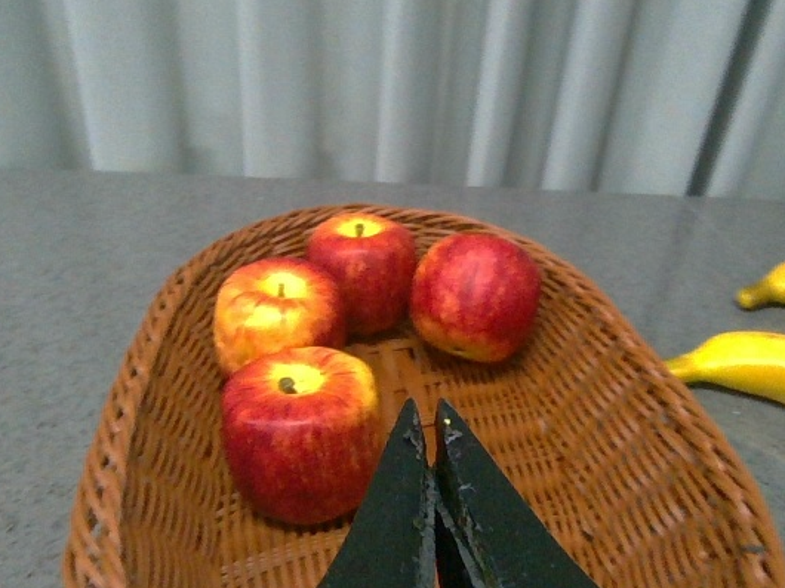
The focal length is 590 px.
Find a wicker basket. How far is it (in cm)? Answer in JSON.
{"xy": [600, 437], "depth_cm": 27.6}
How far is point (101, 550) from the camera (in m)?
0.181
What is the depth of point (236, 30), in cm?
56.3
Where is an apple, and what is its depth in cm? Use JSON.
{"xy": [304, 434], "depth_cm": 22.1}
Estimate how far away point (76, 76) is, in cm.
61.8
